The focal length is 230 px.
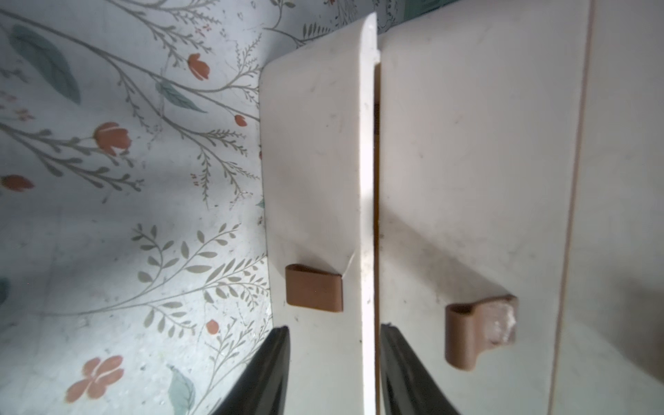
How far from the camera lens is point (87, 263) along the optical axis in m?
0.093

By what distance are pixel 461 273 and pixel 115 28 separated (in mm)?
179

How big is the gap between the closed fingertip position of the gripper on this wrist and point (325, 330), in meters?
0.050

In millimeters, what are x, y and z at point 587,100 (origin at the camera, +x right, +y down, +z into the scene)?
(87, -34, 79)

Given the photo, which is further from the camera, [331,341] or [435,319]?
[331,341]

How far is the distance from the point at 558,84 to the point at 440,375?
130 millimetres

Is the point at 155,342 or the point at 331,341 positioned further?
the point at 331,341

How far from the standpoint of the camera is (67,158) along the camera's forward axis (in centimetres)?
8.7

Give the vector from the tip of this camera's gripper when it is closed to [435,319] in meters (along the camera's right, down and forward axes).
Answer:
(0.053, 0.003, 0.023)

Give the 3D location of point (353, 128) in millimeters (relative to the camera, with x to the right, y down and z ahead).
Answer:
(11, -36, 113)

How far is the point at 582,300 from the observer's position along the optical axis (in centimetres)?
8.5

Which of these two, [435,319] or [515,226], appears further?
[435,319]

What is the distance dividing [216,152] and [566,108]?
0.156 m

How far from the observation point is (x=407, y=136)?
0.382 feet

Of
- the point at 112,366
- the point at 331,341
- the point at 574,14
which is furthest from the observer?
the point at 331,341

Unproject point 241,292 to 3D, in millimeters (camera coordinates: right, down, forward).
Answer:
(-58, 51, 150)

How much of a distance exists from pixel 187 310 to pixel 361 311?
0.304 feet

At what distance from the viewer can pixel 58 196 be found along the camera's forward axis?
0.281 ft

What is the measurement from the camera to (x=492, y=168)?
9.7 cm

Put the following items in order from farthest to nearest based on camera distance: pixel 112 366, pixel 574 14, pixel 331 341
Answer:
pixel 331 341, pixel 112 366, pixel 574 14

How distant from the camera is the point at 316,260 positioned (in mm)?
137

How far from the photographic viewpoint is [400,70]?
0.115 meters

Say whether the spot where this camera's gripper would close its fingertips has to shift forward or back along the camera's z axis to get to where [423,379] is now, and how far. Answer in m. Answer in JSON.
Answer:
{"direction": "back", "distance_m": 0.028}

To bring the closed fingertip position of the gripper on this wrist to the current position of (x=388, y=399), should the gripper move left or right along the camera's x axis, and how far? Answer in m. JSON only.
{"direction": "right", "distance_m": 0.021}

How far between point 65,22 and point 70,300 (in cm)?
9.7

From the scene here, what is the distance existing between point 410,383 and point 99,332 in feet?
0.403

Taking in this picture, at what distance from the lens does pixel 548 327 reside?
0.092 metres
